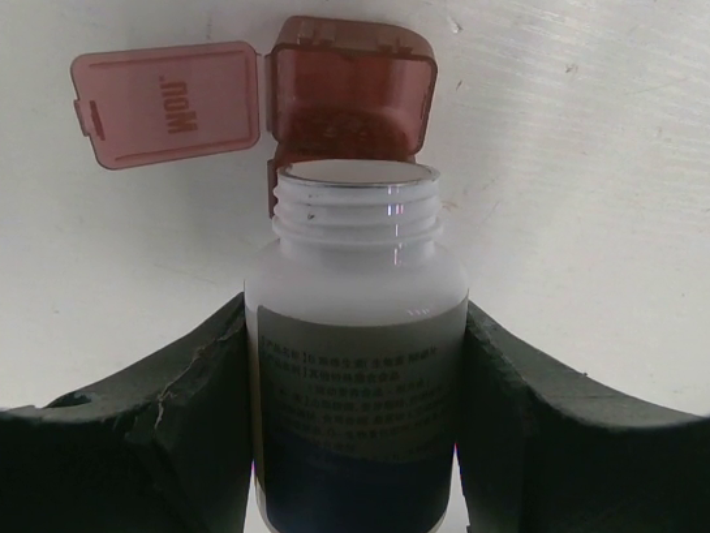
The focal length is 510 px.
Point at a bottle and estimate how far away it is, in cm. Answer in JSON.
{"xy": [357, 299], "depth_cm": 9.7}
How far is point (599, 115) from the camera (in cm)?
14.5
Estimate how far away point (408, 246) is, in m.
0.10
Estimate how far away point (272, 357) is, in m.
0.10
